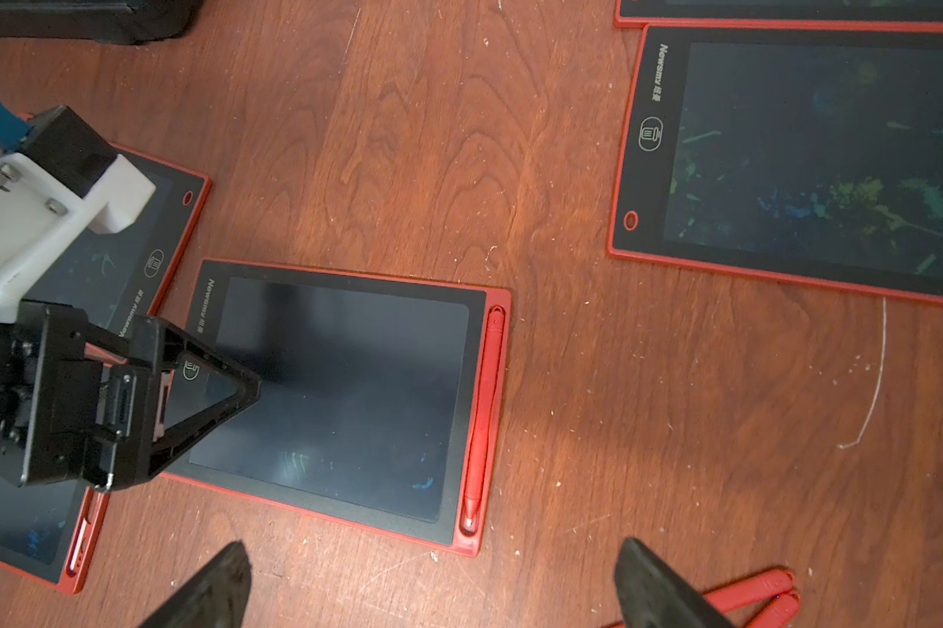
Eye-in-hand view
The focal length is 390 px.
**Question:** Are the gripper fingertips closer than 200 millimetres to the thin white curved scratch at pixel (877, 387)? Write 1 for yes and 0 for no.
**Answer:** 0

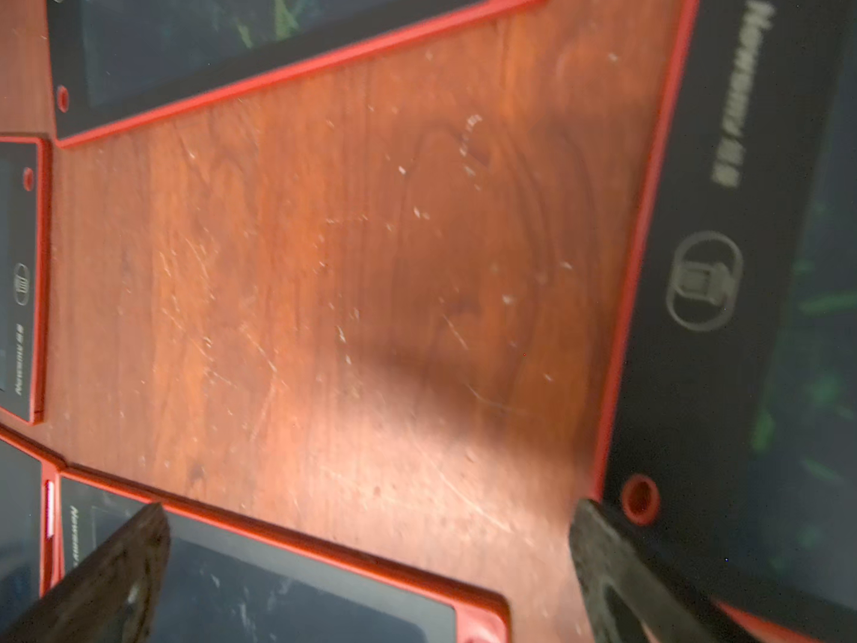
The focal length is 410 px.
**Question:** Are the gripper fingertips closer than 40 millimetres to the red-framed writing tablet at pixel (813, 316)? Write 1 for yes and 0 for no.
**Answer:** 0

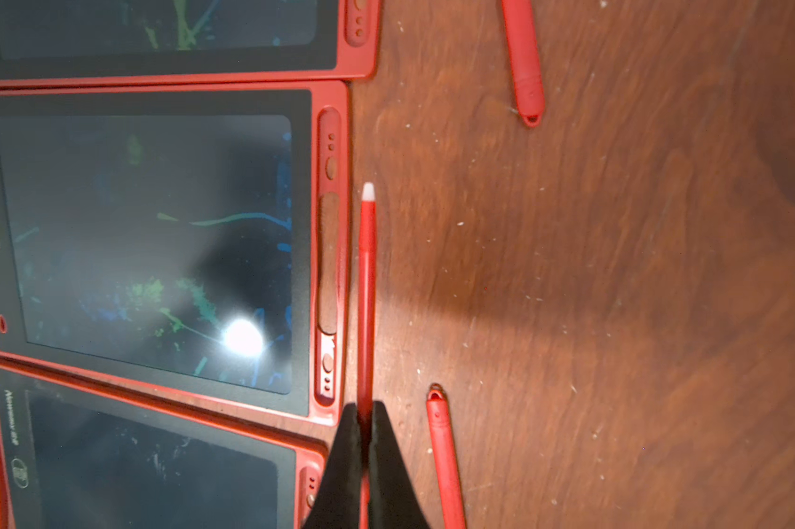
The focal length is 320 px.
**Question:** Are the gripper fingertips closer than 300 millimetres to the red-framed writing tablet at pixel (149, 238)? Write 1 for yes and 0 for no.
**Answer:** 1

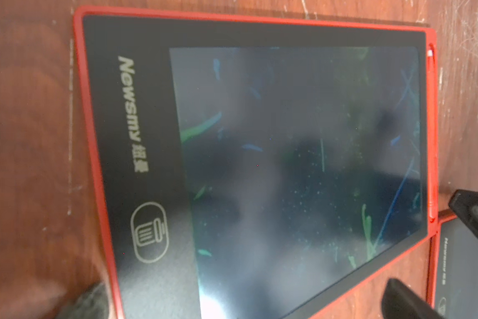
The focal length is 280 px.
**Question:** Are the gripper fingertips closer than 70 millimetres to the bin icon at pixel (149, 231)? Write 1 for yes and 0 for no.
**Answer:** 1

